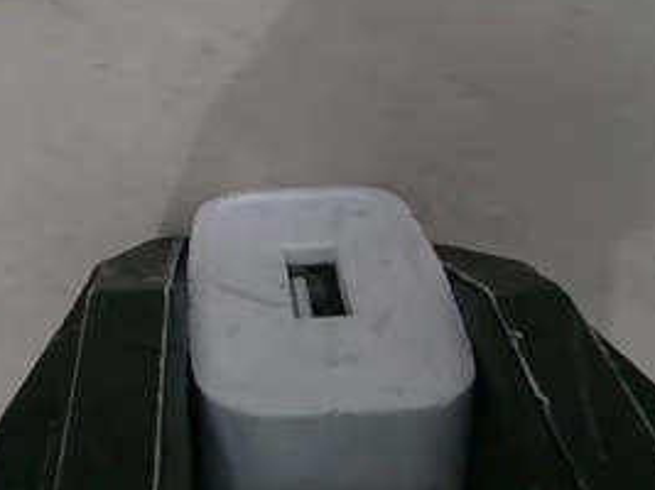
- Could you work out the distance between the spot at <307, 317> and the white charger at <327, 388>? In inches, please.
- It comes to 0.3 in.
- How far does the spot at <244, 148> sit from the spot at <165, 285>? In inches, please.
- I get 0.9 in.
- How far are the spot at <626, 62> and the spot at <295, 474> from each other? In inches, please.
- About 2.1 in, straight-line.
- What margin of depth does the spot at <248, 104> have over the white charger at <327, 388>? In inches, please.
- Looks like 0.8 in.
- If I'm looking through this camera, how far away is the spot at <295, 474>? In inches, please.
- I'd estimate 2.9 in.
